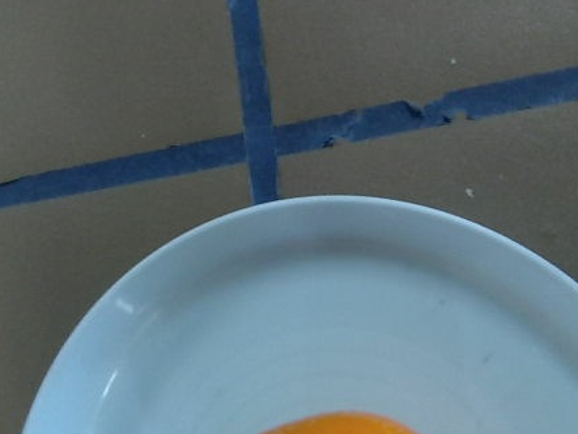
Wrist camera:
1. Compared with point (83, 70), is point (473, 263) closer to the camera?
Yes
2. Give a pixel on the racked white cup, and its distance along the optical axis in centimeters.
I'd need a view that shows the racked white cup, and this one doesn't.
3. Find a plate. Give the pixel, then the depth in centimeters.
(264, 339), 18.6 centimetres
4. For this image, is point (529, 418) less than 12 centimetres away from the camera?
No
